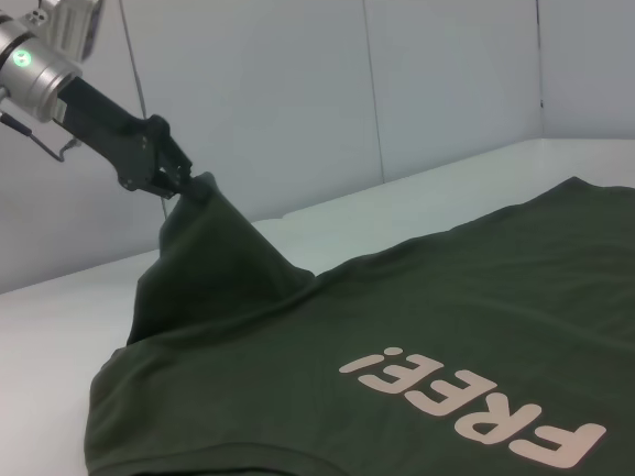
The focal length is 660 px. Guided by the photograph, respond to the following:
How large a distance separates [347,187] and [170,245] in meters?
0.53

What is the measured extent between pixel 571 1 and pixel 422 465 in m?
1.00

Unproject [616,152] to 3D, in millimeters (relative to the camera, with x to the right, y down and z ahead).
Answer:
(454, -130, 1025)

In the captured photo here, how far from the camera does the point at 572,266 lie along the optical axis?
1.936ft

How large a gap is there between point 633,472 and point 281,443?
0.18 m

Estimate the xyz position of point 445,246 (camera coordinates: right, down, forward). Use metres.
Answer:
(0.132, 0.009, 0.690)

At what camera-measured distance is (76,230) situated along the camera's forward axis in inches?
32.68

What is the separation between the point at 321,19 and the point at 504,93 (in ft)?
1.28

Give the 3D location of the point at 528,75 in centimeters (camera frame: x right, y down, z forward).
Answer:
(37.6, -29.1, 119.8)

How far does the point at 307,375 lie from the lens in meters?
0.45

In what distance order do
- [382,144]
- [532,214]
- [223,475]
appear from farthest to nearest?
[382,144] > [532,214] > [223,475]

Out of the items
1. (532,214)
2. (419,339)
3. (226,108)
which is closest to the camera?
(419,339)

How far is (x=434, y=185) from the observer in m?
1.01

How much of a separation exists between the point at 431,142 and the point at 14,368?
0.77 metres

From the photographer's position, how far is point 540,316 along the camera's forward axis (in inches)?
19.59

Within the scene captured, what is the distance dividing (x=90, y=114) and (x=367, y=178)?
0.57m

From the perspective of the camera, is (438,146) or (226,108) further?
(438,146)

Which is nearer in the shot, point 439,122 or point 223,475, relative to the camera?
point 223,475

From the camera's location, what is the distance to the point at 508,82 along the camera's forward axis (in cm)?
118.1

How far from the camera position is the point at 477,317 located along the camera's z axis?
0.51 metres

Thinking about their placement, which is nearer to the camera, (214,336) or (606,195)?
(214,336)

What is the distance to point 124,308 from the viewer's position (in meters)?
0.66

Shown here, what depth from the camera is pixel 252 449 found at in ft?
1.22
